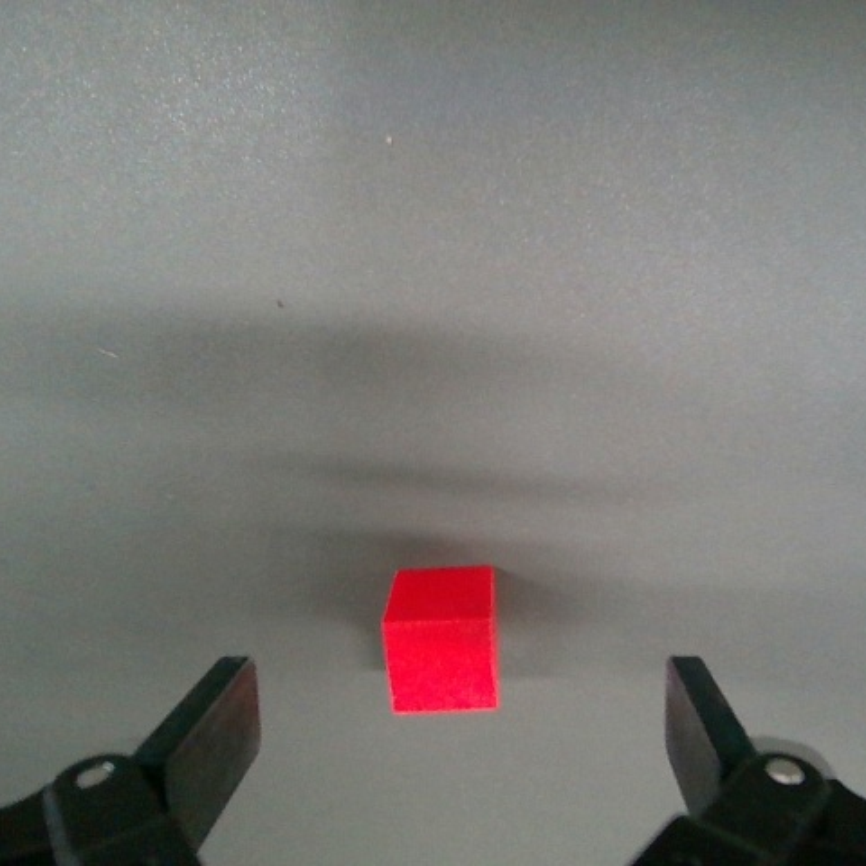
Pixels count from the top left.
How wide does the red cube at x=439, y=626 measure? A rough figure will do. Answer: 3 cm
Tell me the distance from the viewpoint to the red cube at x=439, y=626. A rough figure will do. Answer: 22 cm
